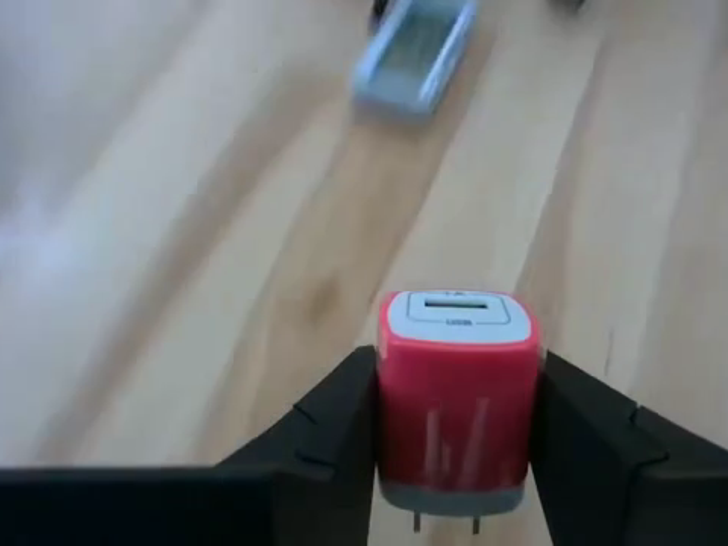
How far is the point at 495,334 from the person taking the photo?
0.275ft

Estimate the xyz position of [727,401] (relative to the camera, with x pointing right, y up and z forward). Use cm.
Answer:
(11.8, -4.2, 14.8)

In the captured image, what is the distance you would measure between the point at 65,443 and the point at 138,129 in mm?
121

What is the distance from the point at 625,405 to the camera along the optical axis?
7.1cm

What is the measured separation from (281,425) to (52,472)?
0.04 meters

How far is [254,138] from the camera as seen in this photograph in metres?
0.20

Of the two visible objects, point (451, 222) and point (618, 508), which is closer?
point (618, 508)

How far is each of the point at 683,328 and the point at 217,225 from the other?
17.0cm

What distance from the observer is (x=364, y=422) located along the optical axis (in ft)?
0.25

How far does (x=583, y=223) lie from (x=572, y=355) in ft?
0.16

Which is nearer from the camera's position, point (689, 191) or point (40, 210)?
point (689, 191)

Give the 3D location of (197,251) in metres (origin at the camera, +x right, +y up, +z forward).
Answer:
(-0.060, 0.008, 0.185)

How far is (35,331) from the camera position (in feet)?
0.59

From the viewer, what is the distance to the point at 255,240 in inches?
7.26

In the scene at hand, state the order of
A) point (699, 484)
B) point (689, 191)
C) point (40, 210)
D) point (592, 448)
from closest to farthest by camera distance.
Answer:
point (699, 484) < point (592, 448) < point (689, 191) < point (40, 210)

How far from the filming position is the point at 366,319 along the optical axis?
17.0 centimetres

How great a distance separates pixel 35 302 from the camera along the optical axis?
0.602 feet
